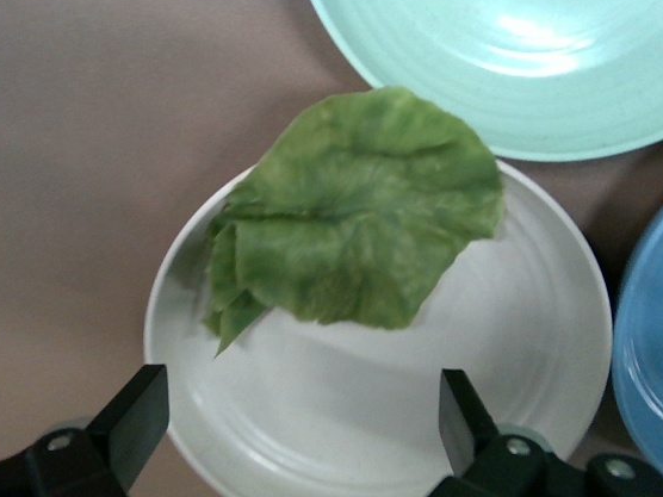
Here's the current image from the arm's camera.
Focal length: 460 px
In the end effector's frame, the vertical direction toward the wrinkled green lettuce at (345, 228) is up.
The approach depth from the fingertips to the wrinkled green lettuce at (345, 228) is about 2.5cm.
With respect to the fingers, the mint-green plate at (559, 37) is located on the right.
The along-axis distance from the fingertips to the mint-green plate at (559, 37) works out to 2.3cm.
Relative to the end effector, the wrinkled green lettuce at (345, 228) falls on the right.
